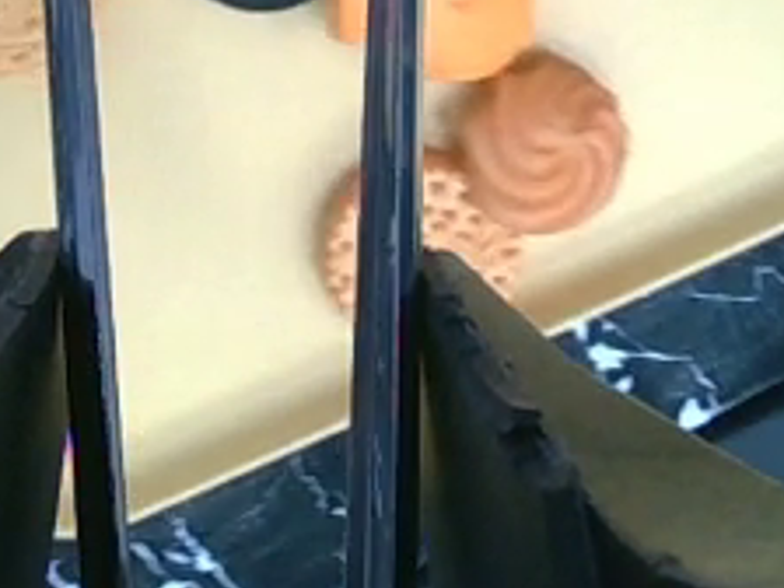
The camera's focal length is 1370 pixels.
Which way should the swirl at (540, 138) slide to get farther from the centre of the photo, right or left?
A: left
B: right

B

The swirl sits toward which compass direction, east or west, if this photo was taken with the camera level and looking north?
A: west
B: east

B

